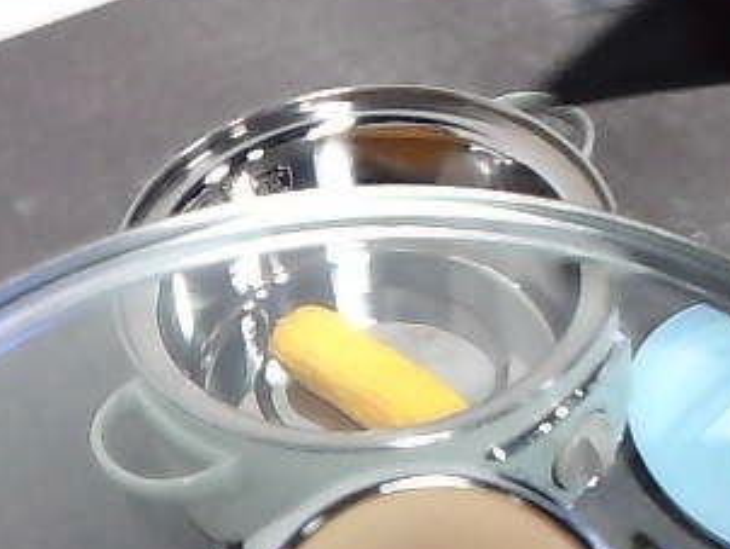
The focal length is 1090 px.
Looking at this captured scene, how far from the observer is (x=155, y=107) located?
2.699 feet

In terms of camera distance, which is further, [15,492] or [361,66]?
[361,66]

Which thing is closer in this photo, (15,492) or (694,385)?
(15,492)

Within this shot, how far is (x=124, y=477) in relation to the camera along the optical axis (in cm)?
49.4

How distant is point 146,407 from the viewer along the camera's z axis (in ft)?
1.613

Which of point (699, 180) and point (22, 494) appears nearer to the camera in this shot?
point (22, 494)

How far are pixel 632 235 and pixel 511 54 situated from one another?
648 millimetres

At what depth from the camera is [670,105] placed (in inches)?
30.23

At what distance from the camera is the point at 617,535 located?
53.9cm

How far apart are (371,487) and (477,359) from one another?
0.357 m

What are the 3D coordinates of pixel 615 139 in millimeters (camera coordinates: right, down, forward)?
(171, -93, 749)

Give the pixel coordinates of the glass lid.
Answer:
(6, 497)

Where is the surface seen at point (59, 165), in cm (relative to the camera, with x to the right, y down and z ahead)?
(-21.2, -7.5, 78.9)

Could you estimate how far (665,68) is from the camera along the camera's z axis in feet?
1.335

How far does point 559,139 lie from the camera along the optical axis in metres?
0.550

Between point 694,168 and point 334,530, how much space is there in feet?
2.170

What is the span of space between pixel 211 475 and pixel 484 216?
0.302 meters

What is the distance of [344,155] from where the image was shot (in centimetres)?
58.6
